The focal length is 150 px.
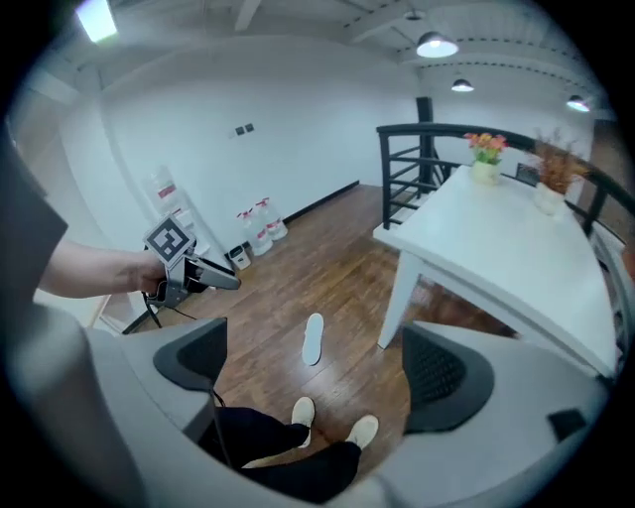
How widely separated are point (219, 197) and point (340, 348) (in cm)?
198.0

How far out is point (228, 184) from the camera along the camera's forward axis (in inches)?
62.44

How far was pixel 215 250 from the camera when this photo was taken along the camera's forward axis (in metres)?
1.387

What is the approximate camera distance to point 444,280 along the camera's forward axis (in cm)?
25.3

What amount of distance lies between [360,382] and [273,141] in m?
2.573

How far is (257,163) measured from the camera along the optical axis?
1695mm

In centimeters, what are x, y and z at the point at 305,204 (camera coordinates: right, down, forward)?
(-17.3, -76.5, 237.3)

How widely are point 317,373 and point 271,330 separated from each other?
46.5 centimetres

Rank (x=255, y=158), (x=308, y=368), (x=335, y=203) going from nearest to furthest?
(x=308, y=368)
(x=255, y=158)
(x=335, y=203)

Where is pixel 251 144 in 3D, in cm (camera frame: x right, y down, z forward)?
(-80.6, -135.0, 155.4)

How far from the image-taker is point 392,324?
21.68 inches

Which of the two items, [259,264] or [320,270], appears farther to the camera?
[259,264]

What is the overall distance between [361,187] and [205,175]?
271.7 centimetres

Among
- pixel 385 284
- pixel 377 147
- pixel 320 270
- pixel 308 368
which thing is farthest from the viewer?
pixel 377 147

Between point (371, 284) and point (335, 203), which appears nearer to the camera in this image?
point (371, 284)

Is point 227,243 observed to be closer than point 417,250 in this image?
No

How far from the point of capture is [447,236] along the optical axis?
260 millimetres

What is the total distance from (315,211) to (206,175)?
5.344 ft

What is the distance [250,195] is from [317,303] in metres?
1.585

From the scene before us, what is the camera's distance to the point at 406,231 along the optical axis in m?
0.310

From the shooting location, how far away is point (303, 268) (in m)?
1.472

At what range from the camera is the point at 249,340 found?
0.987 m

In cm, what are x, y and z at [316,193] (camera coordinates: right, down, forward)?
(0.6, -97.6, 242.5)
